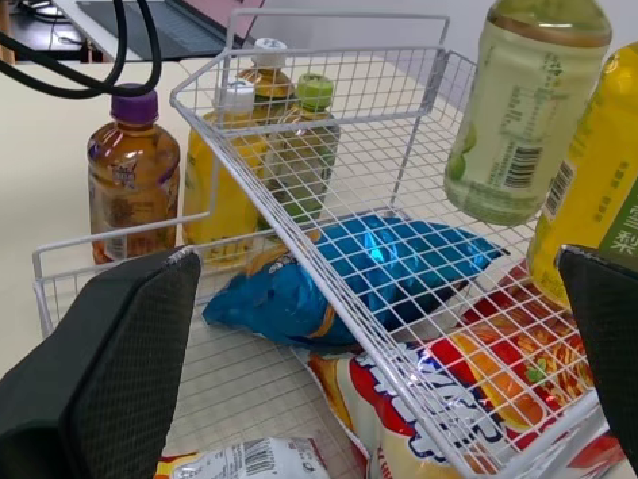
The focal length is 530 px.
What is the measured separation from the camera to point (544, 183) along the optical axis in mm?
269

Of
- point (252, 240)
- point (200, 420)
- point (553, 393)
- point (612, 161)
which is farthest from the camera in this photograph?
point (252, 240)

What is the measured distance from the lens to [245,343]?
1.256 ft

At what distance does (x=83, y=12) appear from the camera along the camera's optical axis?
1.13m

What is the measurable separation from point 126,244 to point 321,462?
0.20 m

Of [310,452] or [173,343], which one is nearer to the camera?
[173,343]

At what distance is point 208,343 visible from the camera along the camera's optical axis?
380 mm

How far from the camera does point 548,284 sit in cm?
25.9

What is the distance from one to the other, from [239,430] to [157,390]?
0.879 ft

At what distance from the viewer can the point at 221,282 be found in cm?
42.7

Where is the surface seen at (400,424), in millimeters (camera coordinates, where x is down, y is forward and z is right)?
(93, 268, 41)

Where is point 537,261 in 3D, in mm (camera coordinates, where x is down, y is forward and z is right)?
(11, 264, 111)

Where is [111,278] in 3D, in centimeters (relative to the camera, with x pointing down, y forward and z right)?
(0.5, 7.7, -3.0)

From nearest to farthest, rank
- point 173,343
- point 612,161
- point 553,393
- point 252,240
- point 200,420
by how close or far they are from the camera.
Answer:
point 173,343
point 612,161
point 553,393
point 200,420
point 252,240

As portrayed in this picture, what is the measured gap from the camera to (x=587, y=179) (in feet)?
0.73

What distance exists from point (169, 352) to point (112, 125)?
312 millimetres

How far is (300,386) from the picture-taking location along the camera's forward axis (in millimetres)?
359

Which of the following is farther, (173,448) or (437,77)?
(437,77)

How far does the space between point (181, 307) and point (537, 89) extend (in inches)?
8.32

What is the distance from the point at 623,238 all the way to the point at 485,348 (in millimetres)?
97

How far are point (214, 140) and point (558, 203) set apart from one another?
17.6 centimetres

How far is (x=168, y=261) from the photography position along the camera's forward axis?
0.287 ft

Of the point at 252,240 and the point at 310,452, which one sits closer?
the point at 310,452
